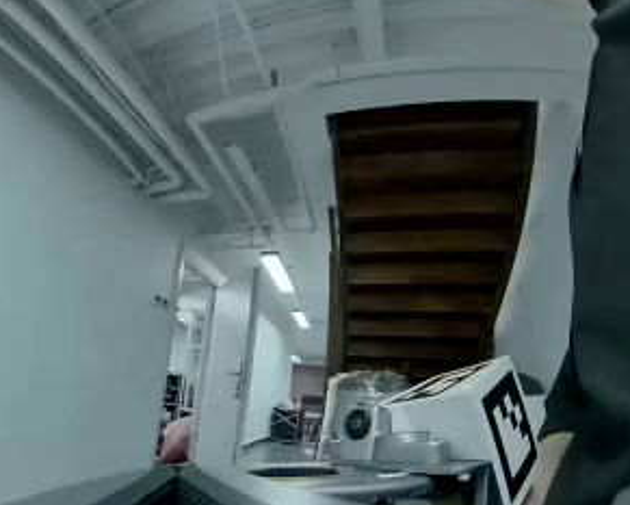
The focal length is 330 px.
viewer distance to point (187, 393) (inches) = 135.8
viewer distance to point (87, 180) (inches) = 62.2
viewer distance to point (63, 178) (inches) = 54.6
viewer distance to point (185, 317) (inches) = 146.8
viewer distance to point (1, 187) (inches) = 38.7
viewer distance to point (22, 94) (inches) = 44.5
